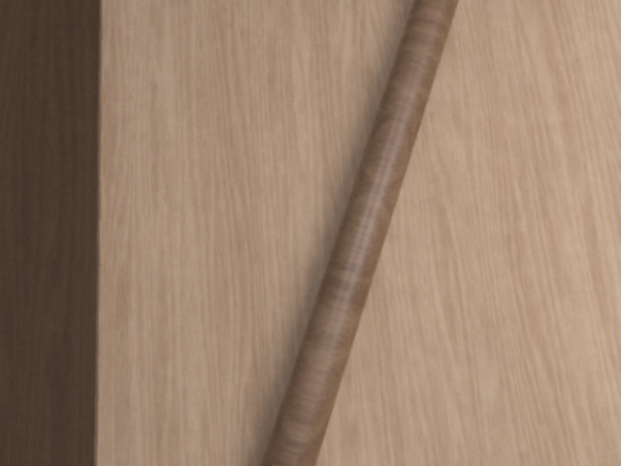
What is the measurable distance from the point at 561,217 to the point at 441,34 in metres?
0.12

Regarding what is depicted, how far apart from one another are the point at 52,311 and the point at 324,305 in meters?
0.78

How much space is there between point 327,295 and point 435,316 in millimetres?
61

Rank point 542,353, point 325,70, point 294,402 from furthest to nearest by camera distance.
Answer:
point 325,70, point 542,353, point 294,402

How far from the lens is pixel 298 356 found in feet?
1.42

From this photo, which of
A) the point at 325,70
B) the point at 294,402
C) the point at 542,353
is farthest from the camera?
the point at 325,70

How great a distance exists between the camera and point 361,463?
432 millimetres

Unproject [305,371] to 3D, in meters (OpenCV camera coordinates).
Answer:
(-0.003, 0.067, 0.424)

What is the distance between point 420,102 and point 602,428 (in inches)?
7.61

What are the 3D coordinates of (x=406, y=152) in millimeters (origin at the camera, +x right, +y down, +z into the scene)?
(51, -43, 469)

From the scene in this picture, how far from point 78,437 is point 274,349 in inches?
27.72

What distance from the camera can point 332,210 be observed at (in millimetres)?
480

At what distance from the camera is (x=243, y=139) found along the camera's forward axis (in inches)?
19.50

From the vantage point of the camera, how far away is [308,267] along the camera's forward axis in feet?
1.54

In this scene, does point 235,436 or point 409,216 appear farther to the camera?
point 409,216

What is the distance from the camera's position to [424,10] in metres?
0.50

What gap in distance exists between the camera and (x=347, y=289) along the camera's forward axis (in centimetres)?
43.7

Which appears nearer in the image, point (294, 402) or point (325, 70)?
point (294, 402)

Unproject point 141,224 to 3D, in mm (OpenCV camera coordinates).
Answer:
(-92, -4, 477)

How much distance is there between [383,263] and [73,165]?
0.83 meters

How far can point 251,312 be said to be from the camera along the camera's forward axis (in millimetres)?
460

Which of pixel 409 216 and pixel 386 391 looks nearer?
pixel 386 391

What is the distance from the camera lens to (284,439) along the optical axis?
1.352 ft
